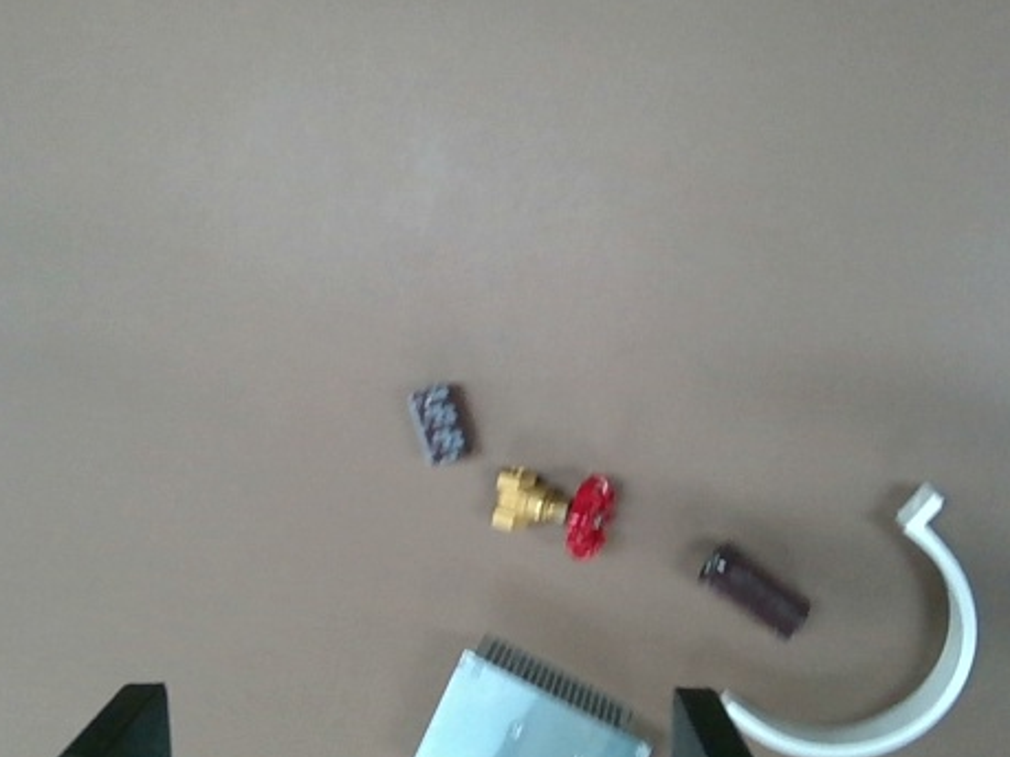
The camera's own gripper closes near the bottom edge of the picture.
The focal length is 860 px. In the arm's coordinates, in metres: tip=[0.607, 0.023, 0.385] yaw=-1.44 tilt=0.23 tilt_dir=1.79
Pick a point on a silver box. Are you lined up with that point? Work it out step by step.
Silver box: at (527, 744)
Going straight down, the gripper lands at: (598, 443)
Gap right in the image ≈ -0.042 m
Gap up in the image ≈ -0.189 m
Image right, in the arm's axes = (cos(yaw), sin(yaw)) = (cos(-1.44), sin(-1.44)) = (0.130, -0.991)
Image up, in the arm's axes = (-sin(yaw), cos(yaw)) = (0.991, 0.130)
Move = gap right × image right + gap up × image up = -0.042 × (0.130, -0.991) + (-0.189) × (0.991, 0.130) = (-0.193, 0.017) m
Target = tip + move = (0.607, 0.023) + (-0.193, 0.017) = (0.414, 0.040) m
Length of the move = √((-0.193)² + 0.017²) = 0.194 m
Lined up (within 0.02 m)? 0.194 ≥ 0.02, so no
